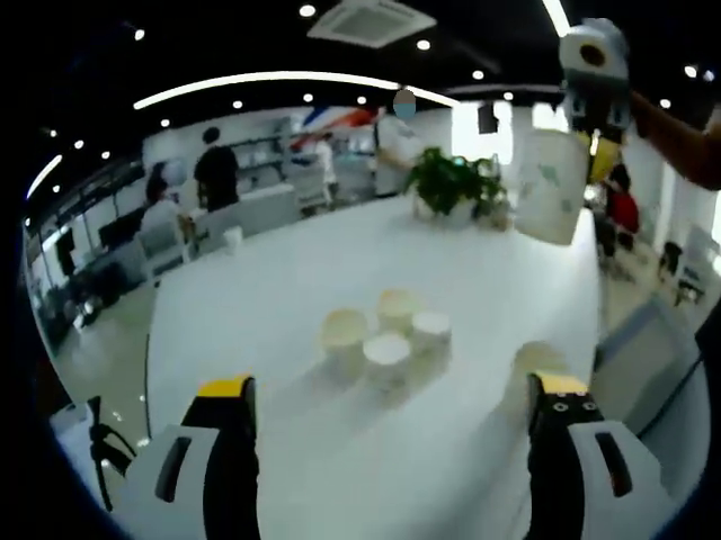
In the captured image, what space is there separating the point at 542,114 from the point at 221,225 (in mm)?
5603

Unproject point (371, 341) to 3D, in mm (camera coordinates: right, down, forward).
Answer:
(-15, 75, 270)

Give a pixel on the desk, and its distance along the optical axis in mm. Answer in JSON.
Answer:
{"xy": [282, 305], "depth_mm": 484}

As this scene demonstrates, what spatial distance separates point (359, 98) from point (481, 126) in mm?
4109

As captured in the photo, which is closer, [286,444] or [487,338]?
[286,444]

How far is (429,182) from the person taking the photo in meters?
0.816

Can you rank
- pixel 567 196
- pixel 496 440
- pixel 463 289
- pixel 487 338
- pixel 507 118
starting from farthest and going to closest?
pixel 507 118, pixel 463 289, pixel 487 338, pixel 496 440, pixel 567 196

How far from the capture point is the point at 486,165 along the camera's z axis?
29.54 inches

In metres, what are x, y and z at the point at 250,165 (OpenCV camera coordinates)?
(-2.596, -2.152, 3.788)

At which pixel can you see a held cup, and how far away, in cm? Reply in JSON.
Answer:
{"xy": [551, 185], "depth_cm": 13.7}

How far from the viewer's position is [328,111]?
4.349m

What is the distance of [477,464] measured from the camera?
189 mm

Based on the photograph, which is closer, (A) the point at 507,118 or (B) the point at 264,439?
(B) the point at 264,439

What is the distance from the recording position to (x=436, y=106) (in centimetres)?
463.8

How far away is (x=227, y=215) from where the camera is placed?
0.866 metres

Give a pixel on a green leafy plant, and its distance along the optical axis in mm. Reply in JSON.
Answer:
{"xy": [453, 183], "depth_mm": 760}

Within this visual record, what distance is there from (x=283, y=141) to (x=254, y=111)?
94.9 centimetres

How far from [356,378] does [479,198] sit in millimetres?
788

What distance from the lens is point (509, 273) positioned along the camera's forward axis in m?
0.545

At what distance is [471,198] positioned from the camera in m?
0.799
